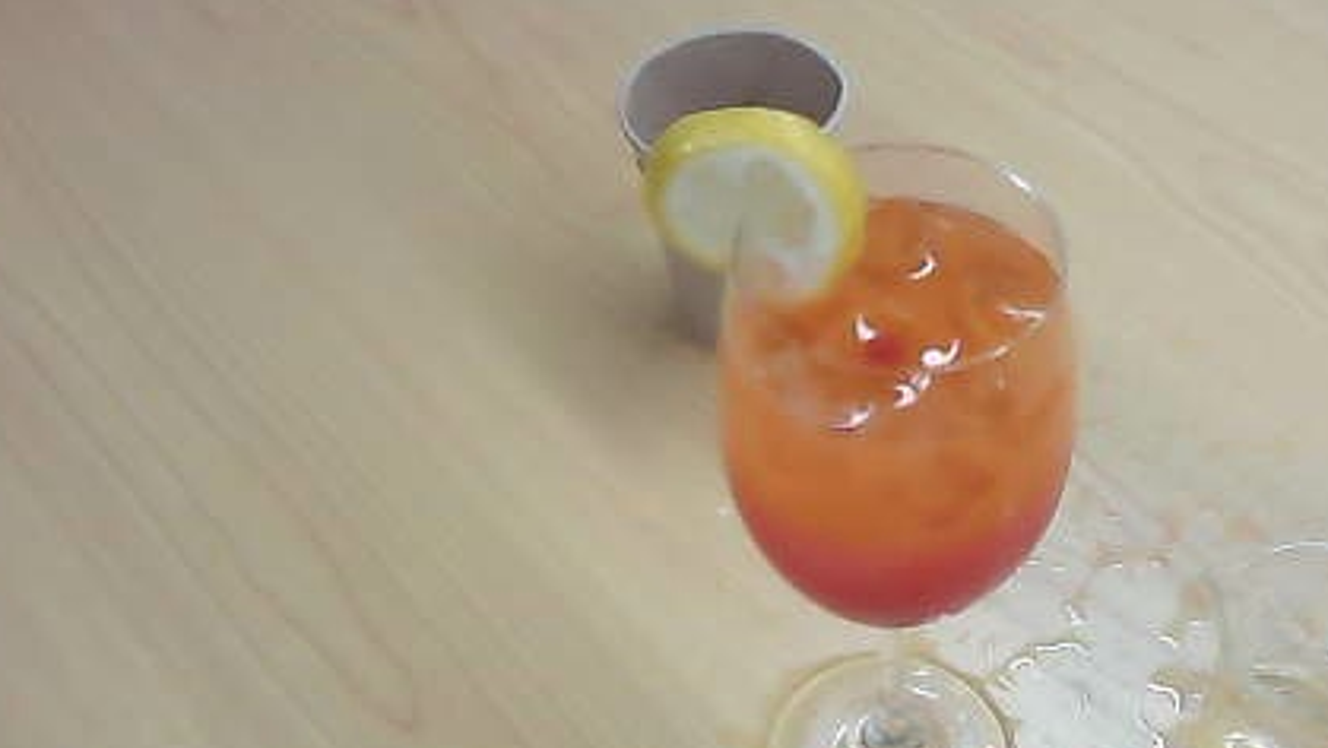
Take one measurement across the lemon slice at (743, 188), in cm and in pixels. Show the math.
Real size ≈ 4.3 cm
Edges: (648, 156), (864, 229)
Size in the image = √((864 - 648)² + (229 - 156)²) = 228 px
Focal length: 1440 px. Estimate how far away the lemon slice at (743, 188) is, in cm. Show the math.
Distance = focal length · real size / size in the image = 1440 · 4.3 / 228 = 27.2 cm
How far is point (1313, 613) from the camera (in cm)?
46.5
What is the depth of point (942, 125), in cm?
60.9
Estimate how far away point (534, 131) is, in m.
0.611
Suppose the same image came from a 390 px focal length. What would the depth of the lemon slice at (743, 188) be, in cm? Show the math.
Distance = focal length · real size / size in the image = 390 · 4.3 / 228 = 7.4 cm
